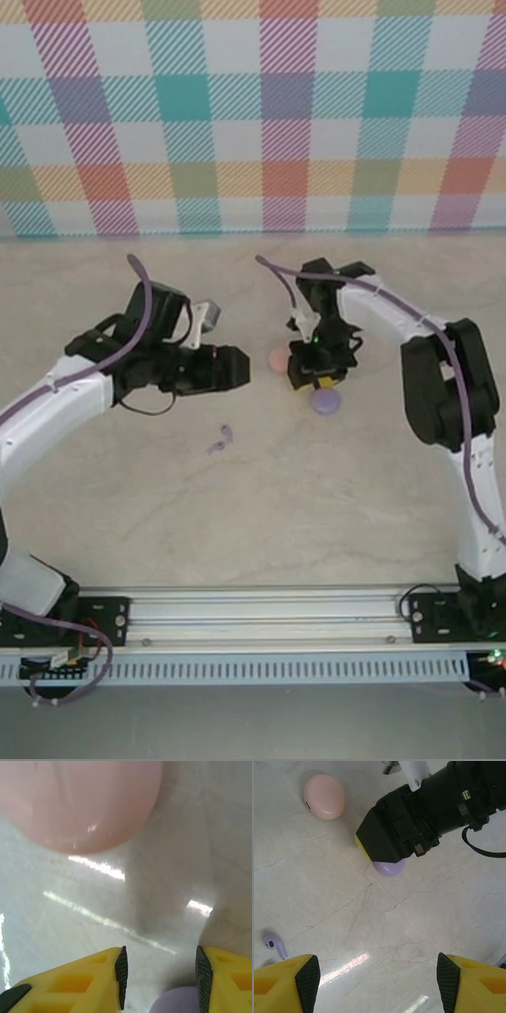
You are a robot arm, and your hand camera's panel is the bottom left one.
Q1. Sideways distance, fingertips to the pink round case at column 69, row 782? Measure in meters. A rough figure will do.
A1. 0.02 meters left

